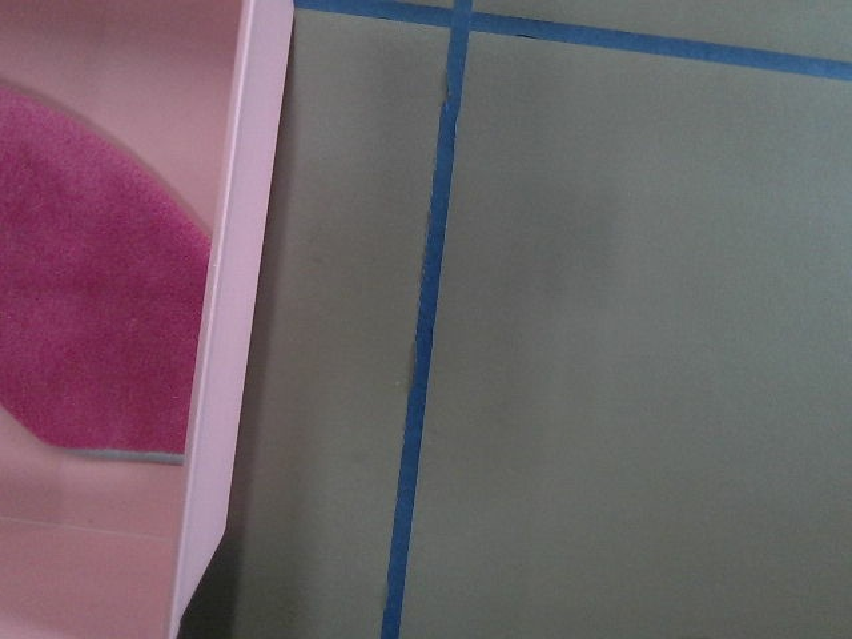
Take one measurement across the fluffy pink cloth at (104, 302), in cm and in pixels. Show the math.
Real size: about 16.5 cm
Opposite edges: (104, 141), (104, 447)
Size in the image = 447 - 141 = 306 px
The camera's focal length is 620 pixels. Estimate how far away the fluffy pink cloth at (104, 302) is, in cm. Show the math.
Distance from the camera = focal length * real size / size in the image = 620 * 16.5 / 306 = 33.4 cm
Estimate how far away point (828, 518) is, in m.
0.35
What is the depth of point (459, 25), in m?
0.34
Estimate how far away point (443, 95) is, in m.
0.34
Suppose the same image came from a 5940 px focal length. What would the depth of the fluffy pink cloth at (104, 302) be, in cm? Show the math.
Distance from the camera = focal length * real size / size in the image = 5940 * 16.5 / 306 = 320.3 cm
